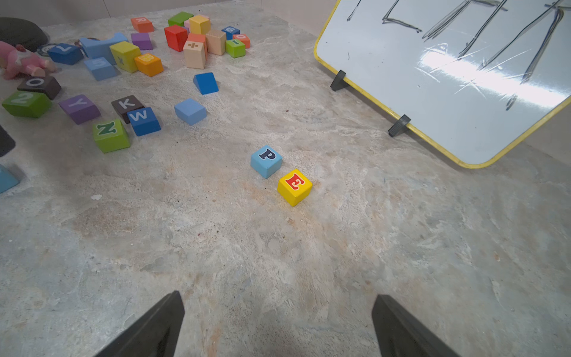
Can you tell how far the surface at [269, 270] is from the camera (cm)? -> 19.4cm
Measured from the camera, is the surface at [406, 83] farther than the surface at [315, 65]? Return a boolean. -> false
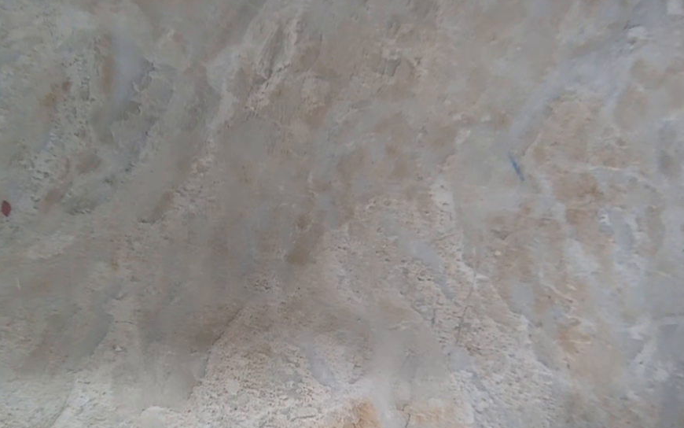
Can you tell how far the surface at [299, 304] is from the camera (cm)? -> 17.8cm
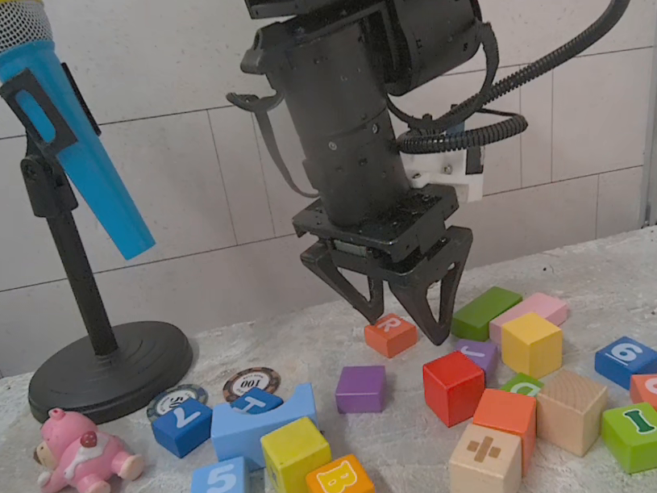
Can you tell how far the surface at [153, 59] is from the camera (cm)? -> 51.5cm
